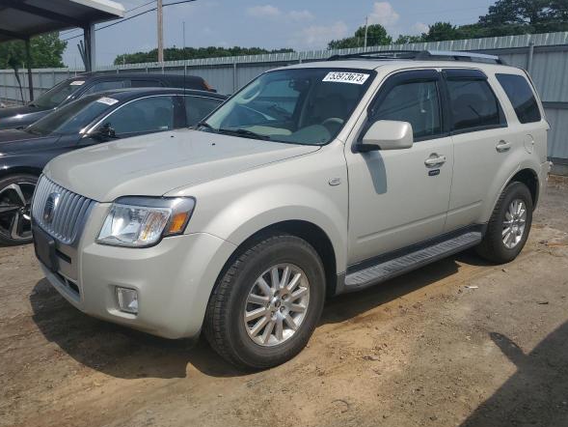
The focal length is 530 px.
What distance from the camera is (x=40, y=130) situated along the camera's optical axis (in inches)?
245

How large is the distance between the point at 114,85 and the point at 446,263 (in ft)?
20.9

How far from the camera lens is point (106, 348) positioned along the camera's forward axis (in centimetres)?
357

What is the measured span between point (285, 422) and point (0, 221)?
4282 mm

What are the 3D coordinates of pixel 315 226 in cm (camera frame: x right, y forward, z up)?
(20, 337, -8)

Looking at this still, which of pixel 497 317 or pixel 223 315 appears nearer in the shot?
pixel 223 315

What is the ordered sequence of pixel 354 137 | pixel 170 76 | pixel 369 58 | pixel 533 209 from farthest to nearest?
pixel 170 76 → pixel 533 209 → pixel 369 58 → pixel 354 137

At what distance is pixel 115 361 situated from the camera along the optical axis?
135 inches

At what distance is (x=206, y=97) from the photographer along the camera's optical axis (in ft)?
23.3

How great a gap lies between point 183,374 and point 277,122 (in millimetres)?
1945

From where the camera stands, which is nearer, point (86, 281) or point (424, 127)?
point (86, 281)

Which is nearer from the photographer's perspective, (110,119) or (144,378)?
(144,378)

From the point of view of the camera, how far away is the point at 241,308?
120 inches

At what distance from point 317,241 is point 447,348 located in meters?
1.19

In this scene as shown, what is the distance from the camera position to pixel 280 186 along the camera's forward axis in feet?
10.4

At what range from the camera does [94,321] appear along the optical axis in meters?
3.94

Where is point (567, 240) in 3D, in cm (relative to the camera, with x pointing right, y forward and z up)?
(343, 635, -32)

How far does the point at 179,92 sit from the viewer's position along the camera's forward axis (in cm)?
675

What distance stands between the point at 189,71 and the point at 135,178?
17726mm

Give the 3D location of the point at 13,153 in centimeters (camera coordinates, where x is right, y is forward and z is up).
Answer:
(-286, 556, 64)

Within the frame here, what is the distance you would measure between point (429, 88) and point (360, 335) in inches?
81.7

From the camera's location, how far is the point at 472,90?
4.72m

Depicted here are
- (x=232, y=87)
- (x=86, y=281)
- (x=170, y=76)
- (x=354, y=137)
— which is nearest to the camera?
(x=86, y=281)
